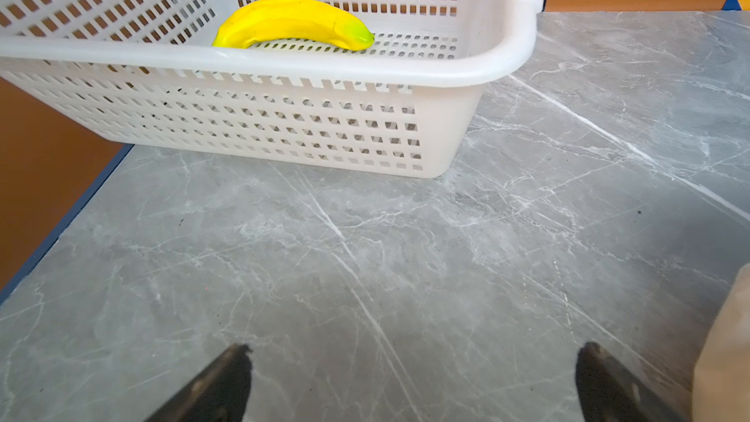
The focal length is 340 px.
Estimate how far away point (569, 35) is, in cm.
34.5
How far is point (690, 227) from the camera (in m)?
0.200
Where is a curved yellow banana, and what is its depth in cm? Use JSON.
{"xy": [270, 19], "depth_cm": 33.0}
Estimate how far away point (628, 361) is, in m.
0.157
